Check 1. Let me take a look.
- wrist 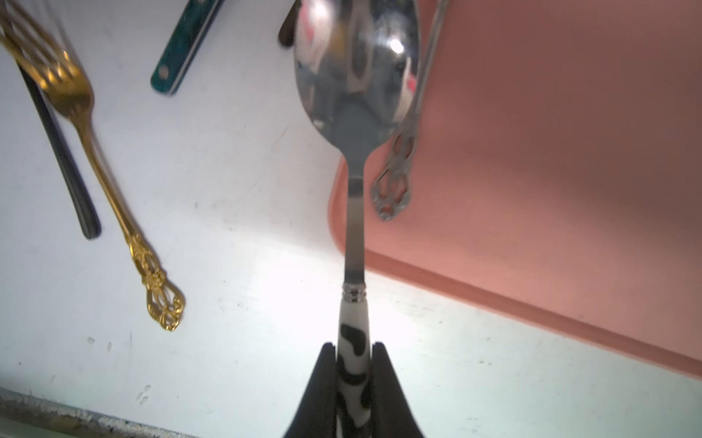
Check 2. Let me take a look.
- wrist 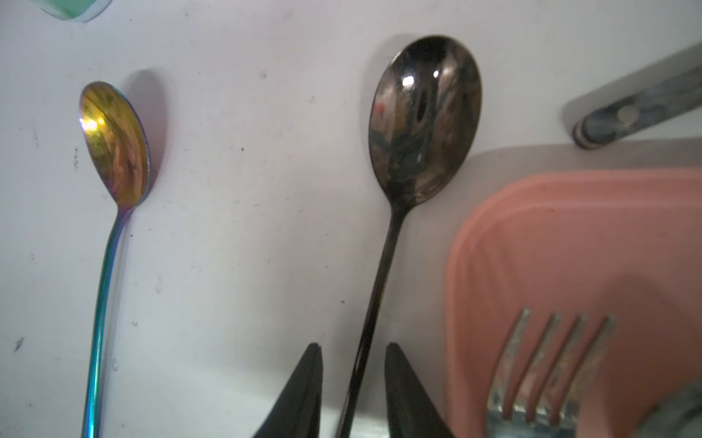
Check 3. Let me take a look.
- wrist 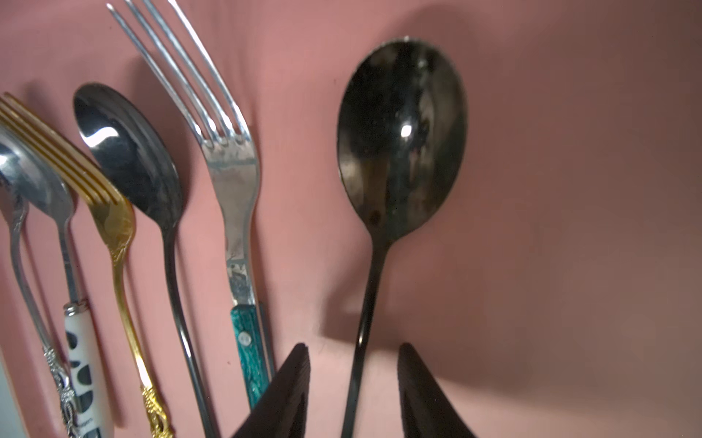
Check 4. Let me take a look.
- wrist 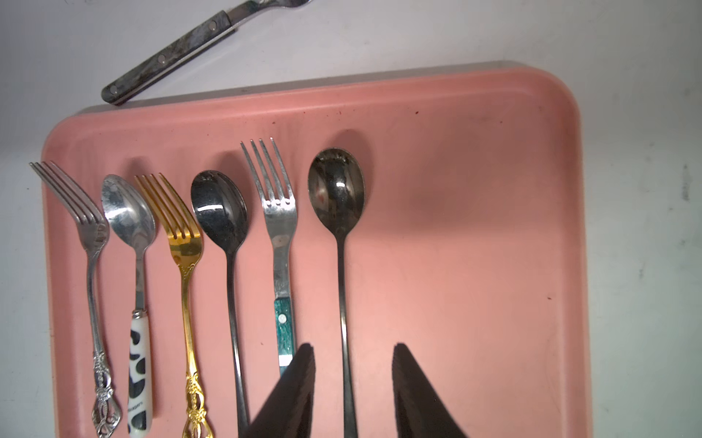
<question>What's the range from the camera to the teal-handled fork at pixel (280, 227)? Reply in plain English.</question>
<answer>From the viewpoint of this photo, the teal-handled fork at pixel (280, 227) is 18.0 centimetres away.</answer>
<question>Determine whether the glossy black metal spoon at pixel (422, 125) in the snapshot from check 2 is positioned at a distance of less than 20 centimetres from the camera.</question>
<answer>Yes</answer>
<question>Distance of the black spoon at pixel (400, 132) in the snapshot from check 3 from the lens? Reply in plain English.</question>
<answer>The camera depth at the black spoon at pixel (400, 132) in the snapshot from check 3 is 7.3 centimetres.</answer>
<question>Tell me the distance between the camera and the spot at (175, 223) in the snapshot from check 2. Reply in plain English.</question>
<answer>The camera depth at the spot at (175, 223) in the snapshot from check 2 is 12.4 centimetres.</answer>
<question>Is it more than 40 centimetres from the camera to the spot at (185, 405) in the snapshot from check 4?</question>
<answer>No</answer>
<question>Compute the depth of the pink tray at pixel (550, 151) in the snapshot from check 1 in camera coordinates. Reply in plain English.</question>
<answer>The camera depth at the pink tray at pixel (550, 151) in the snapshot from check 1 is 15.6 centimetres.</answer>
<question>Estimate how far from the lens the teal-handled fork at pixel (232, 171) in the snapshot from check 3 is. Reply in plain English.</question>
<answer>The depth of the teal-handled fork at pixel (232, 171) in the snapshot from check 3 is 10.3 centimetres.</answer>
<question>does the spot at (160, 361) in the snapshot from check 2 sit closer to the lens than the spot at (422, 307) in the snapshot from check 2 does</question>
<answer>No</answer>
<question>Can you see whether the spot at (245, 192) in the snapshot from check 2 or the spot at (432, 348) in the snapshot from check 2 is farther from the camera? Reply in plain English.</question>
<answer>Ranking the spot at (245, 192) in the snapshot from check 2 and the spot at (432, 348) in the snapshot from check 2 by depth, the farther comes out as the spot at (245, 192) in the snapshot from check 2.</answer>
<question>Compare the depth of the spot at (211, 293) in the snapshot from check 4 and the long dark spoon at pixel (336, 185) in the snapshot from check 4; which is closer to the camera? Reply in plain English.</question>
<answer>Of the spot at (211, 293) in the snapshot from check 4 and the long dark spoon at pixel (336, 185) in the snapshot from check 4, the lower depth value goes to the long dark spoon at pixel (336, 185) in the snapshot from check 4.</answer>
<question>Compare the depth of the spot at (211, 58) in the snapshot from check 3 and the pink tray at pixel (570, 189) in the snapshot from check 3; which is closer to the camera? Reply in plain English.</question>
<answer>In the comparison between the spot at (211, 58) in the snapshot from check 3 and the pink tray at pixel (570, 189) in the snapshot from check 3, the closer to the camera is the pink tray at pixel (570, 189) in the snapshot from check 3.</answer>
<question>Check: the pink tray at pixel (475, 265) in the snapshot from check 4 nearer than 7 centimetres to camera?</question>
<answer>No</answer>
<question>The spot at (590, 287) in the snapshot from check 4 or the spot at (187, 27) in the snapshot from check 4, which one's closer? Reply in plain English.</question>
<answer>Of the spot at (187, 27) in the snapshot from check 4 and the spot at (590, 287) in the snapshot from check 4, nearest the camera position is the spot at (590, 287) in the snapshot from check 4.</answer>
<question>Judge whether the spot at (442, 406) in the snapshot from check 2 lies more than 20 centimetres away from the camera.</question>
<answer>No</answer>
